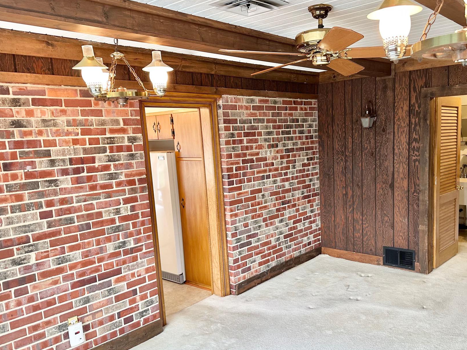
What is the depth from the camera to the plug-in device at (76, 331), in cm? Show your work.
Edges: (73, 317), (77, 345)
True size parallel to the image plane: about 21.7 cm
Size in pixels = sqrt((77 - 73)^2 + (345 - 317)^2) = 28 px
Focal length: about 410 px
Distance from the camera = focal length * true size / size in pixels = 410 * 21.7 / 28 = 317.8 cm
